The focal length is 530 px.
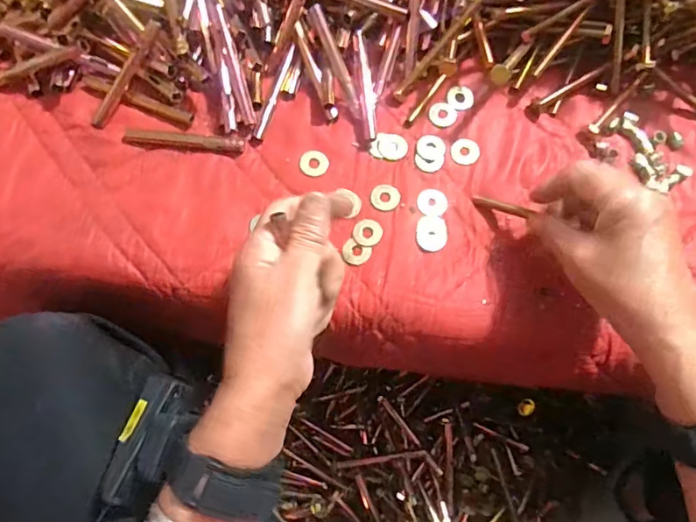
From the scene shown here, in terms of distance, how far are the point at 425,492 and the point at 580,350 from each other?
0.273 meters

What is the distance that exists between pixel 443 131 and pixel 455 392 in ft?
1.089

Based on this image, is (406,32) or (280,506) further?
(280,506)

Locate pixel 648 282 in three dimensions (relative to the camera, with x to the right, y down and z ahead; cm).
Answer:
(16.8, 1.2, 29.3)

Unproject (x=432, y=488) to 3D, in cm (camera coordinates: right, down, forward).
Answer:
(9.2, 24.8, 57.6)

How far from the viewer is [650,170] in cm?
41.1

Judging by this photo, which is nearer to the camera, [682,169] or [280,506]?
[682,169]

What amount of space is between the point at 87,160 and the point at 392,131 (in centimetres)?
23.3

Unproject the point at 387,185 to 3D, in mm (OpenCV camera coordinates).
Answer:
(31, -58, 408)

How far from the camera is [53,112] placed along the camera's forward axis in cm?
41.3

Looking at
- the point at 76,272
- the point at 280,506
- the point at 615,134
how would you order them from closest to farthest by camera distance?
the point at 76,272 < the point at 615,134 < the point at 280,506

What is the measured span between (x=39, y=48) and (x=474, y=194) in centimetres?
34.9

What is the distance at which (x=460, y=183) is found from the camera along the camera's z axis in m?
0.411

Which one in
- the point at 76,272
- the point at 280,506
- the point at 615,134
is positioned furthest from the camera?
the point at 280,506

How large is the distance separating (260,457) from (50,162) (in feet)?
0.915

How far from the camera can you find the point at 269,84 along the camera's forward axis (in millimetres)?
428

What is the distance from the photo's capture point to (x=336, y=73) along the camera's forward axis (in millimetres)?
414

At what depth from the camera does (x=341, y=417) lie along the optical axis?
62.2 cm

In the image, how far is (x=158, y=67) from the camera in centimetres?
41.2

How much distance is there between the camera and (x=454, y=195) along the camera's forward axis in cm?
40.8

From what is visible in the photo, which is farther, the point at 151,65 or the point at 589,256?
the point at 151,65

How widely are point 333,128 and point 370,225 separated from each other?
3.40 inches

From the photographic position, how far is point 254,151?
413mm
